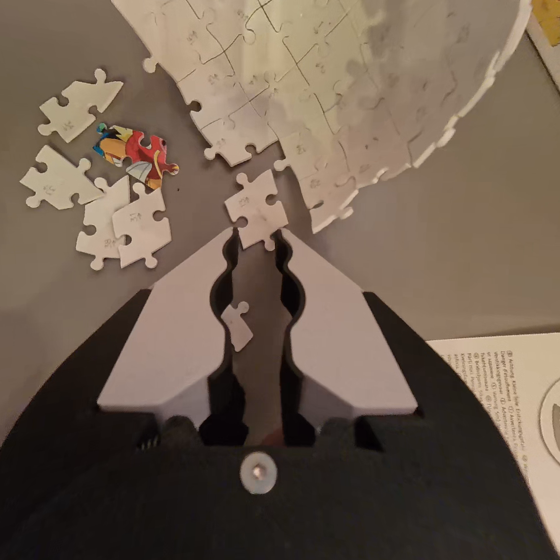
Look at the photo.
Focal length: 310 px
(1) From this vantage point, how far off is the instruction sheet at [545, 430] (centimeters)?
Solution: 16.2 cm
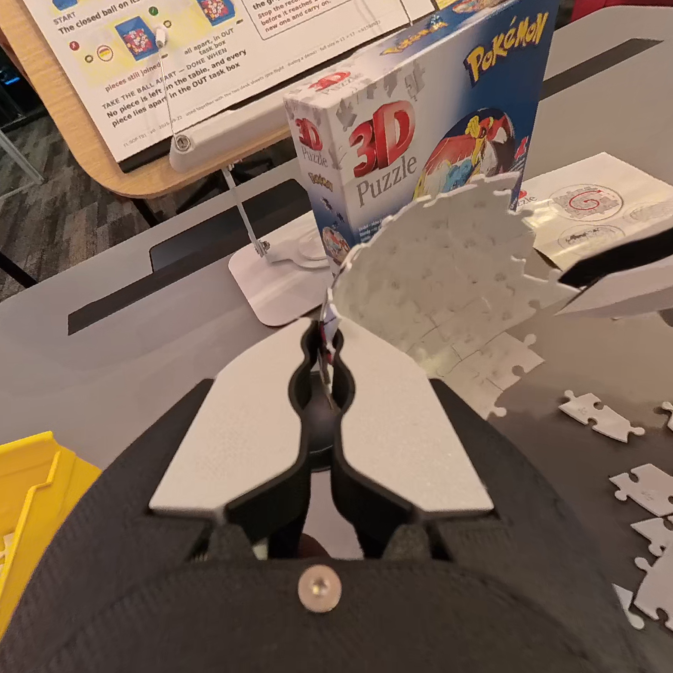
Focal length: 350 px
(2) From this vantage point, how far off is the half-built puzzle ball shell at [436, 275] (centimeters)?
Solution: 18.0 cm
